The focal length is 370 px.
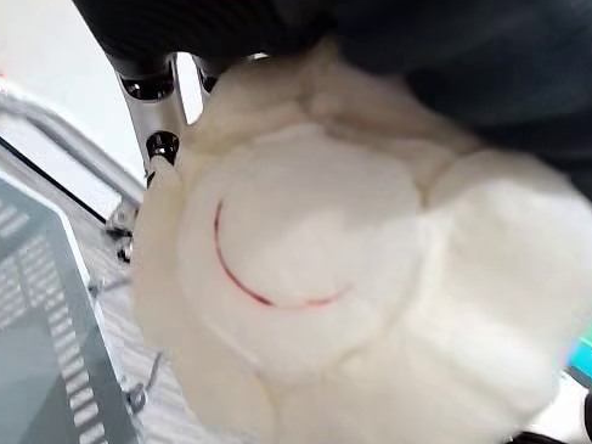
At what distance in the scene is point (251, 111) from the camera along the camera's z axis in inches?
3.06

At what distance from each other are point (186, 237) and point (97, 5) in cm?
4.9

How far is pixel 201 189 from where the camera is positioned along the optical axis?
0.255ft

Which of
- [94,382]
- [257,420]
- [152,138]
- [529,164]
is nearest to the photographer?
[529,164]

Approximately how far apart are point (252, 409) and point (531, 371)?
5.6 centimetres

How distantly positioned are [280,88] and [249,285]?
39 millimetres

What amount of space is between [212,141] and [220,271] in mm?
29

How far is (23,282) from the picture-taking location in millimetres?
298

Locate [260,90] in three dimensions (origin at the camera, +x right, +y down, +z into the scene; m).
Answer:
(-0.007, -0.026, 0.077)

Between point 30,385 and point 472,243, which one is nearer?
point 472,243

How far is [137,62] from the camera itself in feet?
0.310

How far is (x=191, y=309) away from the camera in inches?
3.14

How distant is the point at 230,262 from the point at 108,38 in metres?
0.058

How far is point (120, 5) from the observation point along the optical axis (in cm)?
7.4

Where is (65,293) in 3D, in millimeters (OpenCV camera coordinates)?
(-186, 57, 278)

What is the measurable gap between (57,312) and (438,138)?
0.309 metres

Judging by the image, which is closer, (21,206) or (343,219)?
(343,219)

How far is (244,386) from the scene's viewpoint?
0.264 ft

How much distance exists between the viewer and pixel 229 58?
8.3cm

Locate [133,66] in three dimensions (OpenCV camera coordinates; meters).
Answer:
(-0.043, -0.040, 0.098)

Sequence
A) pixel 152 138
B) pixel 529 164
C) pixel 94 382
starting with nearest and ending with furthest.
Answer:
pixel 529 164
pixel 152 138
pixel 94 382

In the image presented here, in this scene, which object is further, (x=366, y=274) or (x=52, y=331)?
(x=52, y=331)

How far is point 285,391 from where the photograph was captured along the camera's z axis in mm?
78
